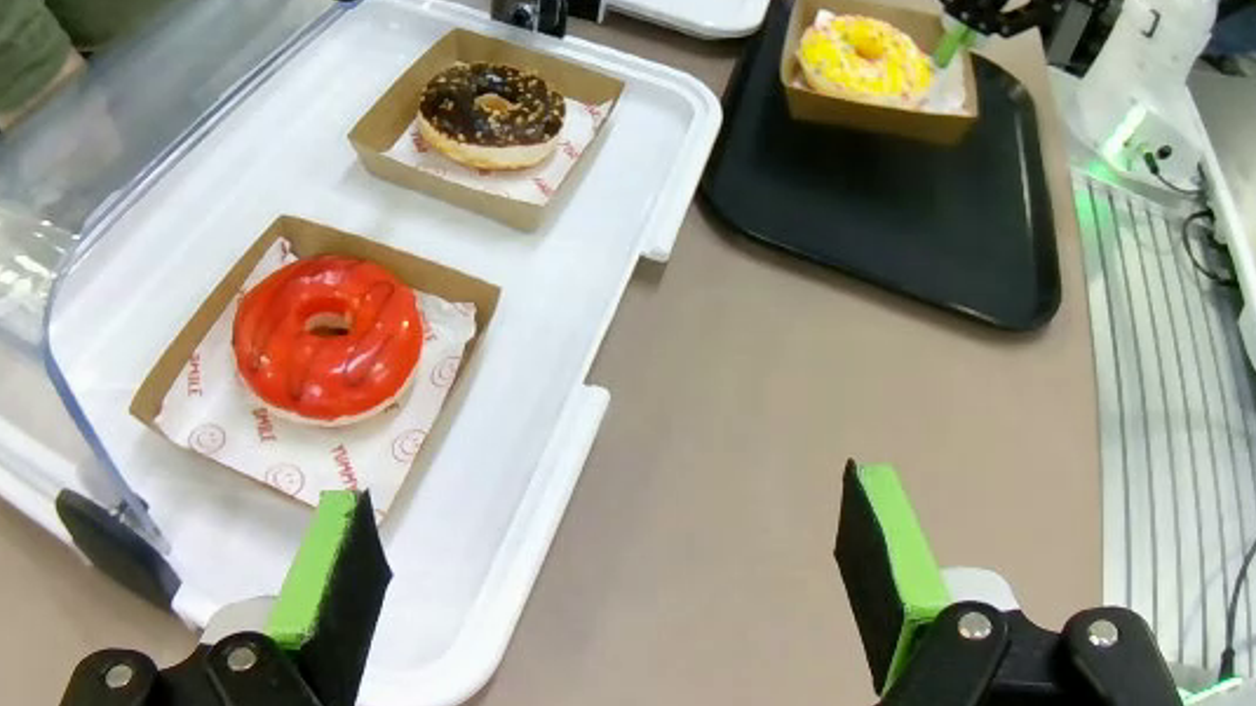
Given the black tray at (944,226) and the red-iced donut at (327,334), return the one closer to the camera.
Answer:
The red-iced donut is closest.
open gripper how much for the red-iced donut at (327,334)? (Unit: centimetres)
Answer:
Somewhere near 8.8 cm.
